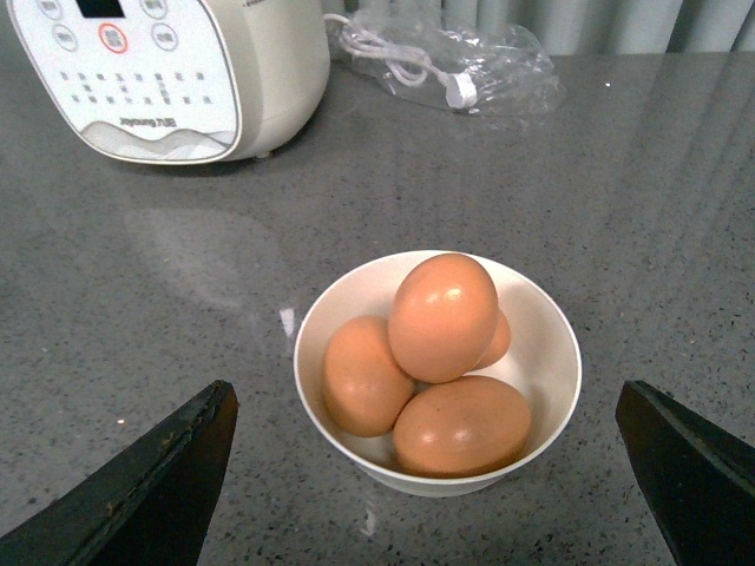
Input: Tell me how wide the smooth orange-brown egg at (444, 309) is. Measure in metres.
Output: Around 0.039 m across.
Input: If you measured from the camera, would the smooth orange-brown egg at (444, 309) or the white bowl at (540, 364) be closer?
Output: The smooth orange-brown egg, I think.
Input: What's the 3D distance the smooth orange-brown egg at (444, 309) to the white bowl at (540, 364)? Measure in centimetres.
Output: Approximately 7.3 cm.
